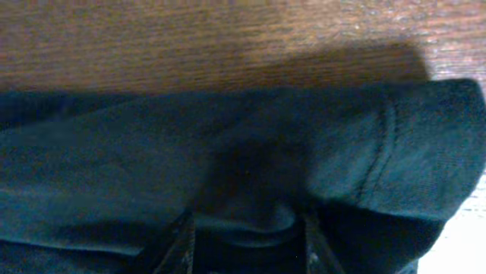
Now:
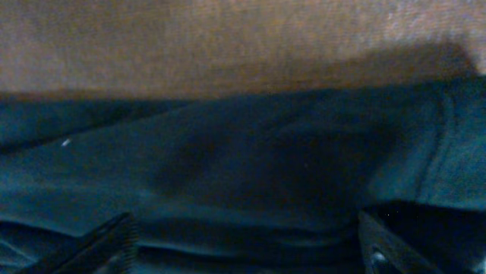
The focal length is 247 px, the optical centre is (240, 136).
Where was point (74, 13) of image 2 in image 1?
out of view
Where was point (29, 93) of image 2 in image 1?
out of view
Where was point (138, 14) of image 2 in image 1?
out of view
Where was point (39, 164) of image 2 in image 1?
out of view
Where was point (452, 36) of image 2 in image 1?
moved
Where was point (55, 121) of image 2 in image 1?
out of view
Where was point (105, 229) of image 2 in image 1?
on the gripper
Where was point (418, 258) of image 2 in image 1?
on the gripper
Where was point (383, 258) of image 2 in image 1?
on the gripper
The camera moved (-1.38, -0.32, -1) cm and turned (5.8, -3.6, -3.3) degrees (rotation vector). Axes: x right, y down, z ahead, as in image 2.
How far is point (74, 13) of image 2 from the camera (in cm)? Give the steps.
Same point in image 1: out of view, so can't triangulate
Depth by eye ~ 11.2 cm
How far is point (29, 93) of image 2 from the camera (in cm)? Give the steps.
Same point in image 1: out of view, so can't triangulate
Depth by eye ~ 12.7 cm
